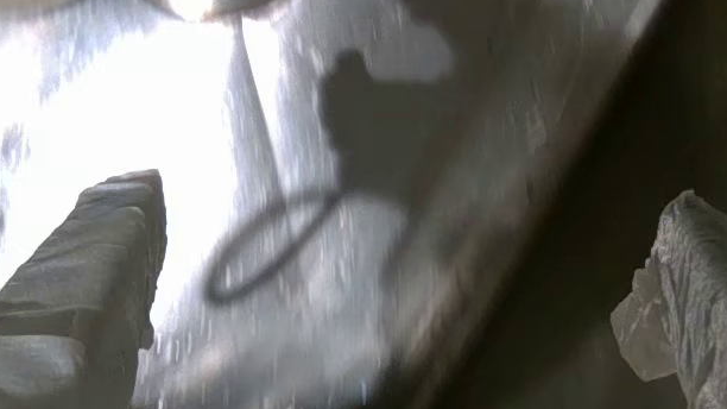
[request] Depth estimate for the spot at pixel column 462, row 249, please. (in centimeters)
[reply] Its depth is about 43.2 cm.
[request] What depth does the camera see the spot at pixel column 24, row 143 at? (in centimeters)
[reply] About 39.5 cm from the camera.
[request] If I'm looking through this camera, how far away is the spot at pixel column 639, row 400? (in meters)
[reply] About 0.288 m from the camera.
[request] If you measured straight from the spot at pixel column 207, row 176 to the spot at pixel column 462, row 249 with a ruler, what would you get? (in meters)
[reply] My estimate is 0.147 m.
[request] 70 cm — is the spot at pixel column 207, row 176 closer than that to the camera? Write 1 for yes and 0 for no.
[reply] 1
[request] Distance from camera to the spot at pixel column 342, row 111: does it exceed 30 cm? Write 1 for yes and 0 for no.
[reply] 1
